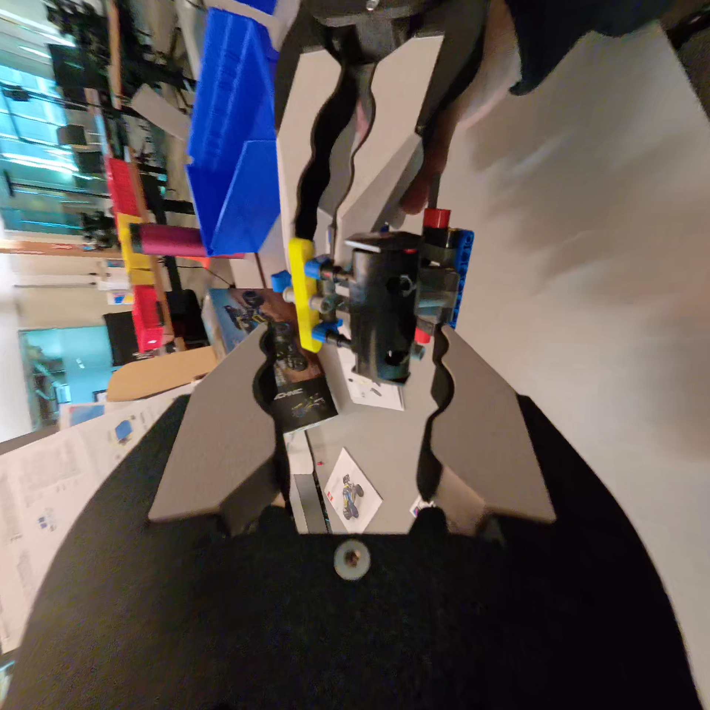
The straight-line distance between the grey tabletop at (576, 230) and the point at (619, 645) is 24.5 cm.
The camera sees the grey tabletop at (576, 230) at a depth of 21.3 cm.
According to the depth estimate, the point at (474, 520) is 6.4 cm from the camera.
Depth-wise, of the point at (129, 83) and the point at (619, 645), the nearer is the point at (619, 645).
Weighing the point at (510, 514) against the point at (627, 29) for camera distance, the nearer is the point at (510, 514).
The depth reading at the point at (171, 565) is 5.2 cm.
